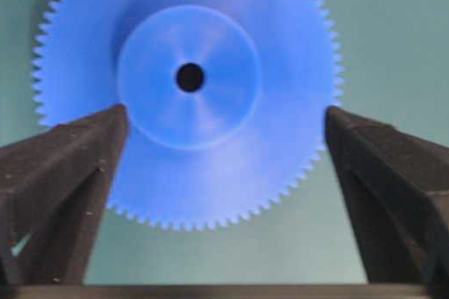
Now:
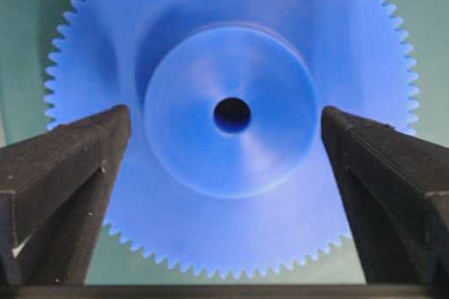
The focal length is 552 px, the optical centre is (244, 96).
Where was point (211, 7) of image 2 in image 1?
out of view
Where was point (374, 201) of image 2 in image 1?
on the gripper
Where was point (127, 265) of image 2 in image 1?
hidden
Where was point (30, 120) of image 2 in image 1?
[18, 84]
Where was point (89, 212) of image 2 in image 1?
on the gripper
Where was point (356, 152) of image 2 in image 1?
on the gripper
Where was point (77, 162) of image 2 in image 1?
on the gripper
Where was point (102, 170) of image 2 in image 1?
on the gripper
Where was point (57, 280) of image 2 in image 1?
on the gripper
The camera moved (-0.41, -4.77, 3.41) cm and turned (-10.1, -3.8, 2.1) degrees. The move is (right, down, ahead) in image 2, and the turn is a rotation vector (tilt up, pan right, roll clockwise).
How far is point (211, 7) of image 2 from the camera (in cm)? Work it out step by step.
Same point in image 1: out of view, so can't triangulate
Estimated depth ≈ 16.8 cm
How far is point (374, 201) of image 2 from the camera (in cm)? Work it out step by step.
Same point in image 1: it moves with the camera, so can't triangulate
Estimated depth ≈ 13.8 cm
